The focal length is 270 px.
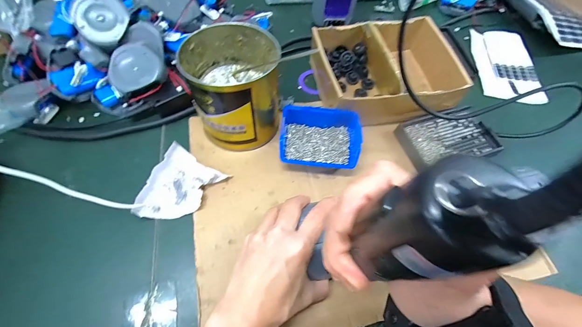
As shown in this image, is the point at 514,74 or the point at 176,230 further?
the point at 514,74

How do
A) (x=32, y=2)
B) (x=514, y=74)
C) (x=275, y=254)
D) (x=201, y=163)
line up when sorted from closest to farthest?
1. (x=275, y=254)
2. (x=201, y=163)
3. (x=32, y=2)
4. (x=514, y=74)

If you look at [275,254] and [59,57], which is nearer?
[275,254]

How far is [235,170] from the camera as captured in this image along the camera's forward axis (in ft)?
1.230

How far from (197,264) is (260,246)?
116mm

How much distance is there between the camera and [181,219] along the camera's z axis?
34.0 centimetres

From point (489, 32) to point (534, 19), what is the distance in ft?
0.314

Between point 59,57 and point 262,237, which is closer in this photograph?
point 262,237

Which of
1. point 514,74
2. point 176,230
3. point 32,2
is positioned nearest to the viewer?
point 176,230

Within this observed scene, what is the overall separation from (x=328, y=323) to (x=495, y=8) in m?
0.749

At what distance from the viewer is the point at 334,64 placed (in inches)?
18.39

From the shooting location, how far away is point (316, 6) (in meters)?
0.530

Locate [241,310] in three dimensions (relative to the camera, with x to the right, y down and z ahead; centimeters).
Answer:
(-4.1, 12.2, 22.1)

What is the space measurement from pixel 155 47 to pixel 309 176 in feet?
1.015

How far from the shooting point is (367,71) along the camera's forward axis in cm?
47.1

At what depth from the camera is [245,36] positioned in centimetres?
36.5

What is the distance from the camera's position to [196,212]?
345 mm

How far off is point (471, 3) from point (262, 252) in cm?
70.9

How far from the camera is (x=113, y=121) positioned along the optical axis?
1.331 ft

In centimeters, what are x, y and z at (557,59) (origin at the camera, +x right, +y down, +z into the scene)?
(54.4, -21.2, 54.2)

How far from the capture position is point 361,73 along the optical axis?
470 mm

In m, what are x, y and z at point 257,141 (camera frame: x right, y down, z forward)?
(-0.048, -0.031, 0.384)

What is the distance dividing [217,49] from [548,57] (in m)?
0.666
